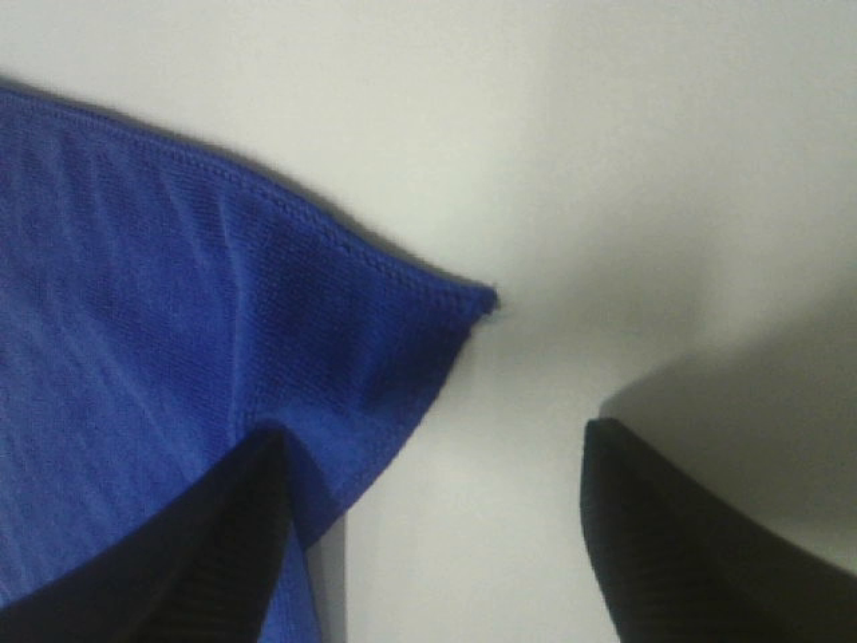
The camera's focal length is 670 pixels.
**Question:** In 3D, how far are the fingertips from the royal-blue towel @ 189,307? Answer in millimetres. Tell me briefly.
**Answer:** The gap between the jaw tips and the royal-blue towel @ 189,307 is about 88 mm.

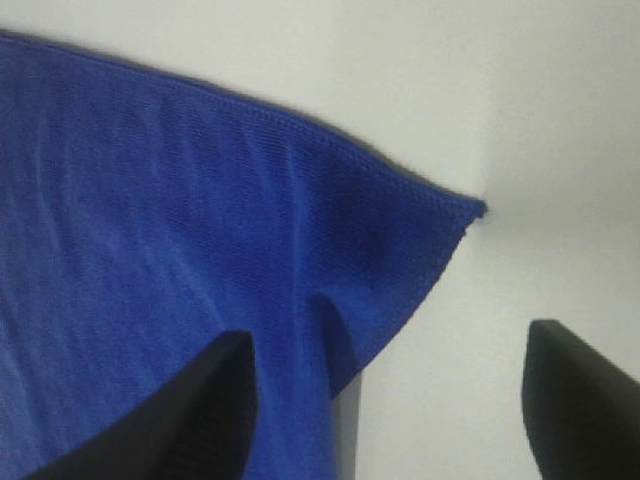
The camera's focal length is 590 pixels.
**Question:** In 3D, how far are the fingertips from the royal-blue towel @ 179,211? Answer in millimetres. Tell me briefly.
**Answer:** The gap between the jaw tips and the royal-blue towel @ 179,211 is about 140 mm.

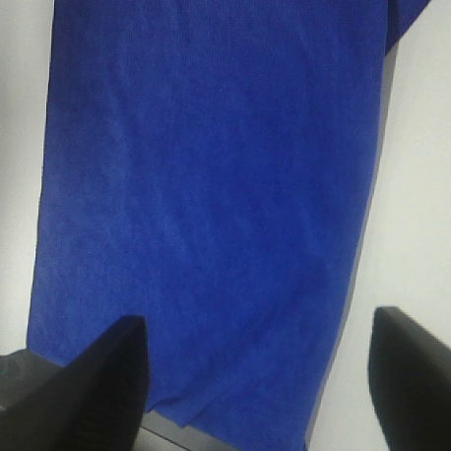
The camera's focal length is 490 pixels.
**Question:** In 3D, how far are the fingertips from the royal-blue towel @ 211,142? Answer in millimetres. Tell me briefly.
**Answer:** The gap between the jaw tips and the royal-blue towel @ 211,142 is about 273 mm.

